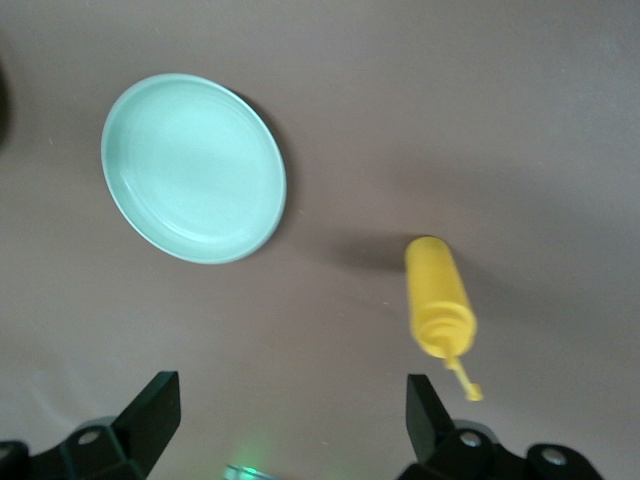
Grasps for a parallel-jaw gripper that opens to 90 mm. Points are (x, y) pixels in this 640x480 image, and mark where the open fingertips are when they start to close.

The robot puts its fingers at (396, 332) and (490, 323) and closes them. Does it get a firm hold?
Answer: Yes

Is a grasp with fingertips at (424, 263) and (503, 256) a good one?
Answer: No

